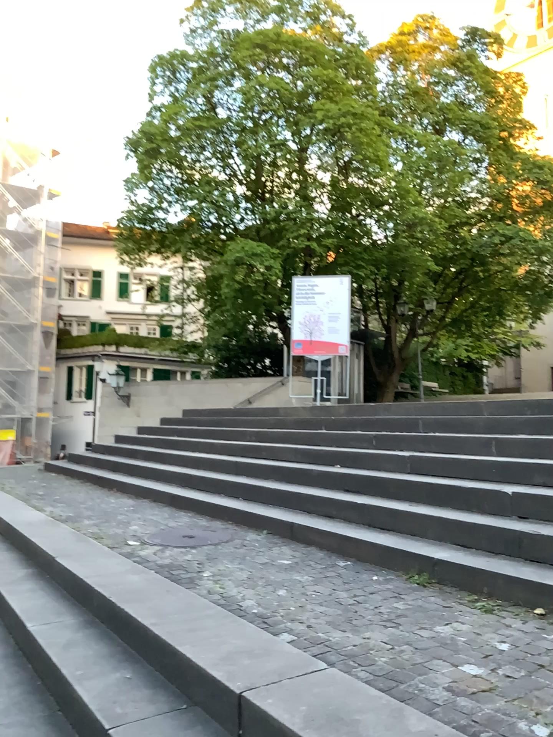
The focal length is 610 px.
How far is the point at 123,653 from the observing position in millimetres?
2531

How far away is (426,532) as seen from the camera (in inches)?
141

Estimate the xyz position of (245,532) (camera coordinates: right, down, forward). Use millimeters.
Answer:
(-222, 1251, 4457)

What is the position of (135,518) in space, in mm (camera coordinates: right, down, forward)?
(-1111, 1252, 4871)

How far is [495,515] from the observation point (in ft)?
11.6

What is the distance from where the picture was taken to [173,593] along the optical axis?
9.39 feet

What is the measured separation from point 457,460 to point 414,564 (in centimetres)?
127

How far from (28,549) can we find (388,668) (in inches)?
121

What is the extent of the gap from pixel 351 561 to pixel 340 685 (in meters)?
1.74

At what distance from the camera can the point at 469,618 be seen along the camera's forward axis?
2.56 meters

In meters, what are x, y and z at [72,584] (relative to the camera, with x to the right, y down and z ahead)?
(-1.17, 1.29, 3.52)

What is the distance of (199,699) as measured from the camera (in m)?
2.01

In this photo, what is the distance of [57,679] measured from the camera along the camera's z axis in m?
2.45

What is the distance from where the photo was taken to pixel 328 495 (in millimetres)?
4789

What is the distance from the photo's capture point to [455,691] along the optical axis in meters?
1.88
